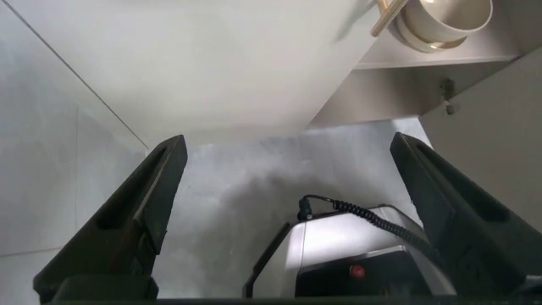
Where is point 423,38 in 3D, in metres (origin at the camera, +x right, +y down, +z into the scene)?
(0.273, -0.212, 0.504)

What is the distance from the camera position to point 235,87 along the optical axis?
0.462 meters

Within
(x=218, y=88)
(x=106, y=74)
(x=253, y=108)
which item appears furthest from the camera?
(x=253, y=108)

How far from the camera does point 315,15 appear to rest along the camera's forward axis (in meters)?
0.326

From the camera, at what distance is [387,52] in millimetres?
504

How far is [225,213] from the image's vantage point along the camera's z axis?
796mm

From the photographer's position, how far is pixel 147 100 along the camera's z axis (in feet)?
1.440

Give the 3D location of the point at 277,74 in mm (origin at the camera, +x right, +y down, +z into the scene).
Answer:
(6, -130, 450)

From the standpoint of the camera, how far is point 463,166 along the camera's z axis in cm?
75.1

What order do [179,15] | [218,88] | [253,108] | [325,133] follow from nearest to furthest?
[179,15]
[218,88]
[253,108]
[325,133]

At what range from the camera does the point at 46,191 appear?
33.8cm

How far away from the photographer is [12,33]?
0.259m

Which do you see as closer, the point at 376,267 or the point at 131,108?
the point at 131,108

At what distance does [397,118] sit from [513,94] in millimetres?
267

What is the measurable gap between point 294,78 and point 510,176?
22.81 inches

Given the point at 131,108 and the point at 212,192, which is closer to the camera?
the point at 131,108

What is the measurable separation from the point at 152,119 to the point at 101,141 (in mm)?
101

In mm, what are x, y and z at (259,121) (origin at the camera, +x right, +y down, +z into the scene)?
(-33, -78, 650)

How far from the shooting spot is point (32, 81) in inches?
13.13

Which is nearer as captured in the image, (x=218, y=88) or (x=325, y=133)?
(x=218, y=88)

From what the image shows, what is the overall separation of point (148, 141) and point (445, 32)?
2.011ft

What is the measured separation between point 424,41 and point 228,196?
60.7 centimetres

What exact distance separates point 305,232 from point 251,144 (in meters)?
0.363
